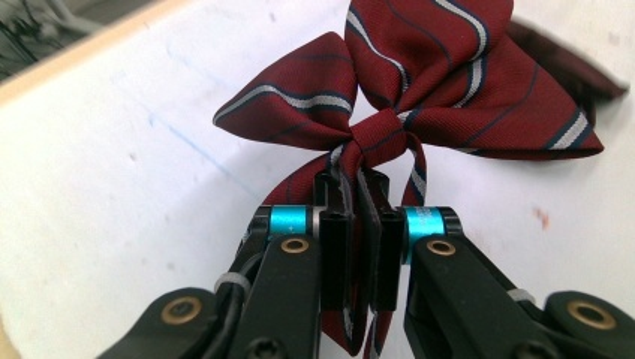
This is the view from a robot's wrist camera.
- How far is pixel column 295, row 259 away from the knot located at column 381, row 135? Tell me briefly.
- 4.6 cm or so.
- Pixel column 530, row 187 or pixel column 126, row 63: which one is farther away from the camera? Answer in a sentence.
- My answer is pixel column 126, row 63.
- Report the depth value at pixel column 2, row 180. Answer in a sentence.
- I'd say 22.0 cm.
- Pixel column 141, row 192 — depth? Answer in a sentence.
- The camera is 20.7 cm from pixel column 141, row 192.
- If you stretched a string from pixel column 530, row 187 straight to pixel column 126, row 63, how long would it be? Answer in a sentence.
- It comes to 32.4 cm.
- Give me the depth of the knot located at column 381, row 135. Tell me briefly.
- Looks like 9.5 cm.
